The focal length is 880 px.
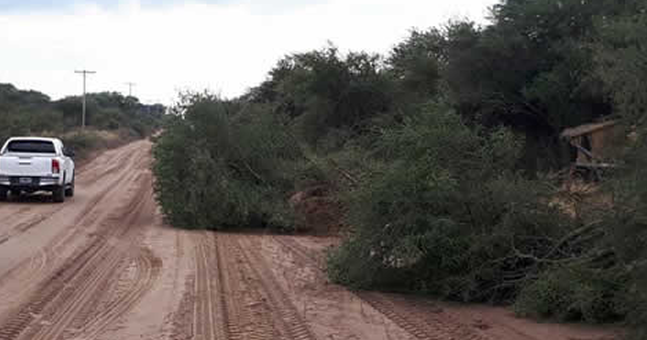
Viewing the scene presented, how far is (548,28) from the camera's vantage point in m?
33.0

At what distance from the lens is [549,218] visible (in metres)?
11.8

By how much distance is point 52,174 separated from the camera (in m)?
25.8

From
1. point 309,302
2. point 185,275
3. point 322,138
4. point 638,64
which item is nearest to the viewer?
point 638,64

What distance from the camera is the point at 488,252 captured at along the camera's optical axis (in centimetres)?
1151

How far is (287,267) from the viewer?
48.0 ft

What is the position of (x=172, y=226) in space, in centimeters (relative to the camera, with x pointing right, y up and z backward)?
(-362, -136, -2117)

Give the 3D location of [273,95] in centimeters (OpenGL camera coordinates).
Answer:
(-302, 448, -5306)

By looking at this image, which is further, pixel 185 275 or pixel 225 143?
pixel 225 143

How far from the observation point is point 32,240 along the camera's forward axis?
681 inches

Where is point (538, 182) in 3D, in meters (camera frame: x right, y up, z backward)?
(3.07, -0.18, -12.45)

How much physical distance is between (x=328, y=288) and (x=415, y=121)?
288cm

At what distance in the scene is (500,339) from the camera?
935cm

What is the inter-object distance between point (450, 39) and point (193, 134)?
1566 centimetres

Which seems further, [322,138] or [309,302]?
[322,138]

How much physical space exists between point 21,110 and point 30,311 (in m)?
65.4

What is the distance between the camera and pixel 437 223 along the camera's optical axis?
11564 mm

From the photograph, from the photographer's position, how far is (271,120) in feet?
80.7

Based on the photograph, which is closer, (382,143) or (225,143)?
(382,143)

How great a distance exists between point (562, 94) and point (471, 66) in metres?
3.97

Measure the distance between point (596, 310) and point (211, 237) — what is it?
10.8m

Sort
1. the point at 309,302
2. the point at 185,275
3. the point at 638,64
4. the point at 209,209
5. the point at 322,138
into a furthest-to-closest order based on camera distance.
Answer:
the point at 322,138 → the point at 209,209 → the point at 185,275 → the point at 309,302 → the point at 638,64

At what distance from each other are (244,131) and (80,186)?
13278mm
